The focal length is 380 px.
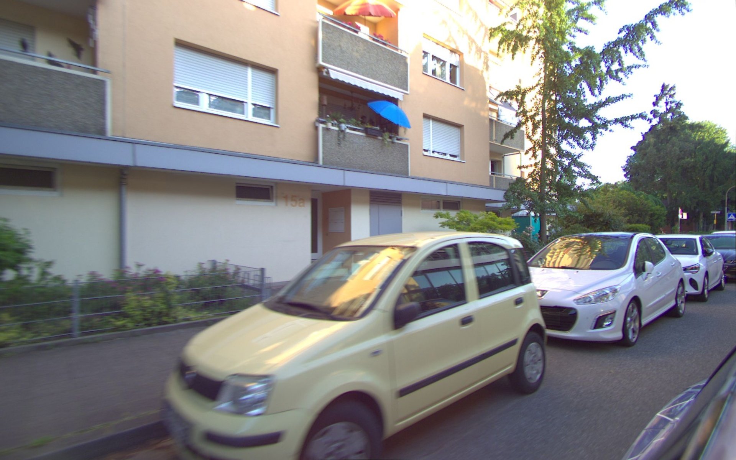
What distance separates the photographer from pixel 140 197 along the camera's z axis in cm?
776

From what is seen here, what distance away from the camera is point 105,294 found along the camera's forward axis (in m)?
5.28

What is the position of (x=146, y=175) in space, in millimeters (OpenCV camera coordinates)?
(-4484, -1001, 7865)

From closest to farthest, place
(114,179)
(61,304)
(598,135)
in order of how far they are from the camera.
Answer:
(61,304), (114,179), (598,135)

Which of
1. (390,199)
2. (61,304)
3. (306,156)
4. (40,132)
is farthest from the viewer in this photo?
(390,199)

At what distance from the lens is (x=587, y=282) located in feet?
16.6

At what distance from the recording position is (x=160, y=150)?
7308 millimetres

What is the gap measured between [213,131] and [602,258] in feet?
26.2

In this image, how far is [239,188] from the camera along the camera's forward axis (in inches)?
365

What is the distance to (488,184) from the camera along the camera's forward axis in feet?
52.0

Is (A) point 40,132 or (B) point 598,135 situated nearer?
(A) point 40,132

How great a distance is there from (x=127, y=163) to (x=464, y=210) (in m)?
9.76

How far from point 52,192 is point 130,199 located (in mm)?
1212

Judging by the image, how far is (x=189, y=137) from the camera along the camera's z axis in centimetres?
832

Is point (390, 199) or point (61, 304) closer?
point (61, 304)

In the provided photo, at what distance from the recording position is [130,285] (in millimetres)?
5512

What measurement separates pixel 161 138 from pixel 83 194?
5.85 ft

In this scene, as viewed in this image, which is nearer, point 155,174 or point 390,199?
point 155,174

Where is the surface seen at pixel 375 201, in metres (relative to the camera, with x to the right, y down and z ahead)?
(0.39, -0.73, 11.95)

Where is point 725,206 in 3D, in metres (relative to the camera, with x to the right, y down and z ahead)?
(46.29, -2.31, 48.61)

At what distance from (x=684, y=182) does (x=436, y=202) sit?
4835 centimetres

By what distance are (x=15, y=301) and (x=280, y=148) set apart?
19.9 feet

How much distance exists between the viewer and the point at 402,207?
12740 millimetres
